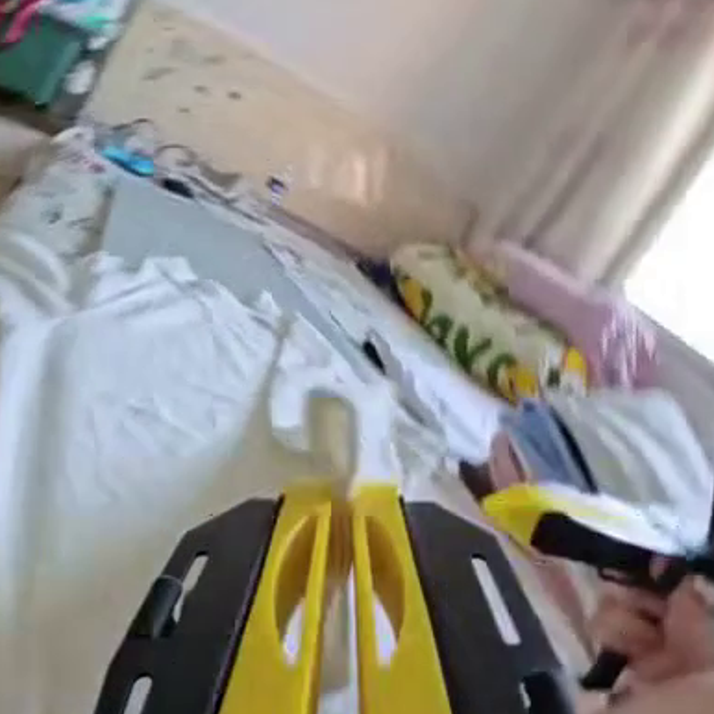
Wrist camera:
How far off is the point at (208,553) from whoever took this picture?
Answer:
4 in
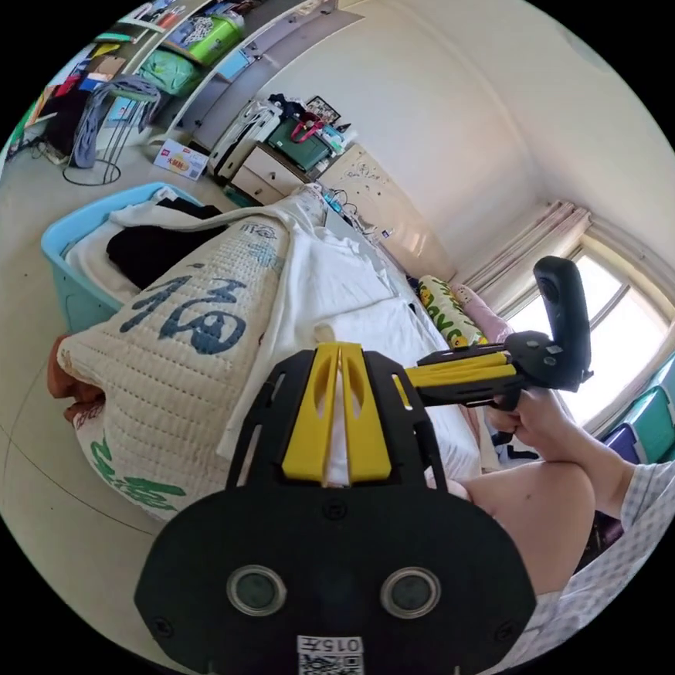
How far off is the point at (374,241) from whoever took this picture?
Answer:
74 in
